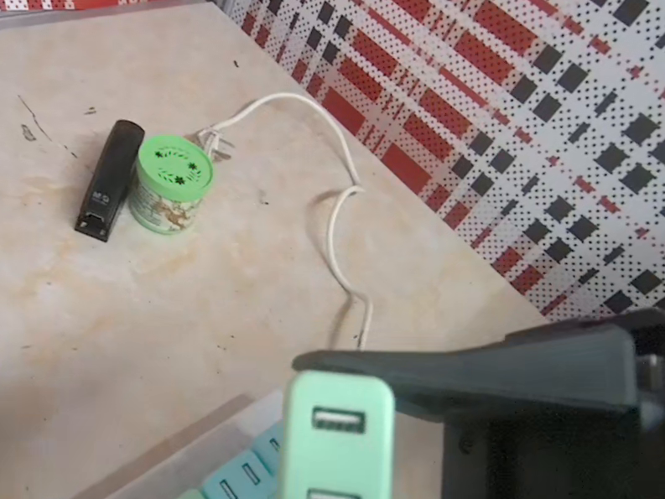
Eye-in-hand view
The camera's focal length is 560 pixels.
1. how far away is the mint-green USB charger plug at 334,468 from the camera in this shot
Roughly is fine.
5 in
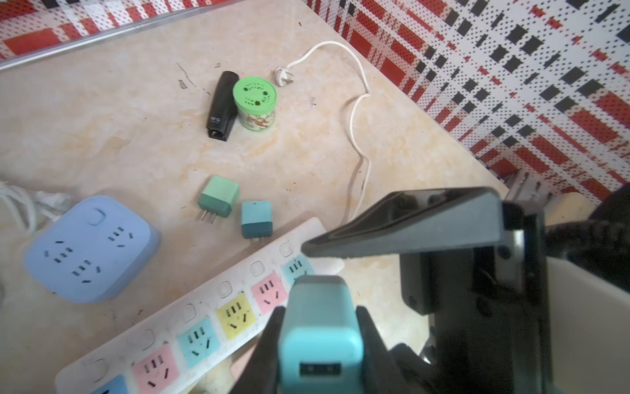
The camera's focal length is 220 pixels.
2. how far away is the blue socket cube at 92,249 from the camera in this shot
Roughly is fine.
10 in
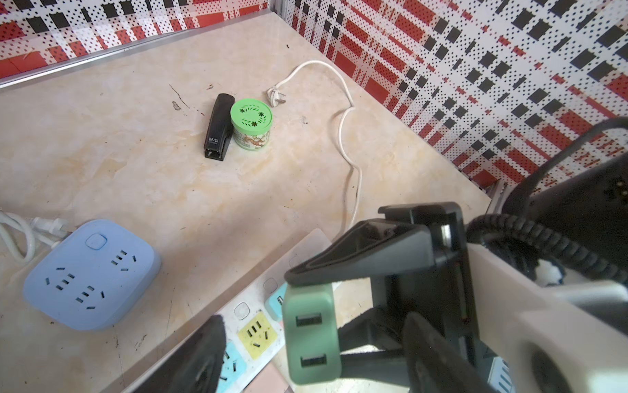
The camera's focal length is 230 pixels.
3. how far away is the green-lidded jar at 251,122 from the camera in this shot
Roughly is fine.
15 in
